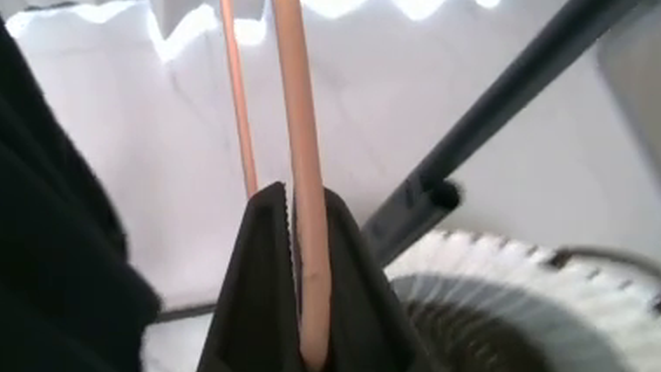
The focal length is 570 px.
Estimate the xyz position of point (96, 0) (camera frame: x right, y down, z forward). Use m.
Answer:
(-0.494, -0.394, 1.153)

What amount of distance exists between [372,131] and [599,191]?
51.3cm

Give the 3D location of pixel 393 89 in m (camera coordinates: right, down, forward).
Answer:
(0.132, -0.208, 1.279)

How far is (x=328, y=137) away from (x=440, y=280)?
45.0 cm

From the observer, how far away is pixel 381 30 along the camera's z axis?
131.6 centimetres

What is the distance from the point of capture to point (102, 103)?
1111 mm

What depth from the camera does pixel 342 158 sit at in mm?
1201

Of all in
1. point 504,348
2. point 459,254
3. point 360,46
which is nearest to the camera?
point 459,254

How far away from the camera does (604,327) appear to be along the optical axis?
816 mm

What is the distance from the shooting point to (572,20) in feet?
0.852

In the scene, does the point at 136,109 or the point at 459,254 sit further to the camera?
the point at 136,109

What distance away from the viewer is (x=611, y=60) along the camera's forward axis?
1421 millimetres

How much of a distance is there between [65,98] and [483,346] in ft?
3.065

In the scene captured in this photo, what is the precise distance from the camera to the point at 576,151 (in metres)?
1.338

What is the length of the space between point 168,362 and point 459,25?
0.981 metres

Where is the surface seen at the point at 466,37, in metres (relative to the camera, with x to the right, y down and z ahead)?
(0.304, -0.337, 1.364)

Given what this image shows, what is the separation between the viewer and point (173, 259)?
1052 millimetres

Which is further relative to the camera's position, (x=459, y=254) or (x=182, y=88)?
(x=182, y=88)

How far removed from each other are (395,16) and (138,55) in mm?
583

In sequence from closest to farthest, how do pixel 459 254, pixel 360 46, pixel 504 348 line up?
pixel 459 254 < pixel 504 348 < pixel 360 46

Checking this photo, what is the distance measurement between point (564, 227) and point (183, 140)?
0.818 metres

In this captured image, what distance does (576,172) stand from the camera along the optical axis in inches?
51.95

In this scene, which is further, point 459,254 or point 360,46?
point 360,46
